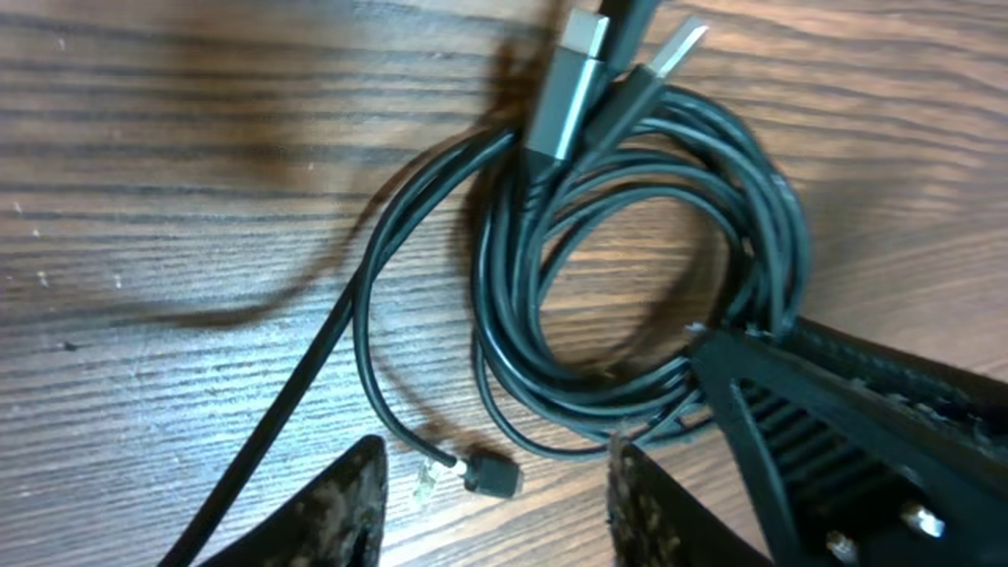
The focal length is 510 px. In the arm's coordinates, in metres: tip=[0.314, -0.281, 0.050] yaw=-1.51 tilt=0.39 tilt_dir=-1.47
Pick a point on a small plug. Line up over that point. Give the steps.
Small plug: at (492, 478)
Spot straight below the gripper: (423, 319)
Offset right in the image ~ 0.019 m
Offset up in the image ~ -0.063 m
Image right, in the arm's axes = (cos(yaw), sin(yaw)) = (cos(-1.51), sin(-1.51)) = (0.061, -0.998)
Image up, in the arm's axes = (-sin(yaw), cos(yaw)) = (0.998, 0.061)
Move = offset right * image right + offset up * image up = 0.019 * (0.061, -0.998) + (-0.063) * (0.998, 0.061) = (-0.062, -0.023) m
Target = tip + move = (0.314, -0.281) + (-0.062, -0.023) = (0.252, -0.304) m
Distance to move = sqrt((-0.062)**2 + (-0.023)**2) = 0.066 m
Lined up before the move (within 0.02 m)? 0.066 >= 0.02, so no
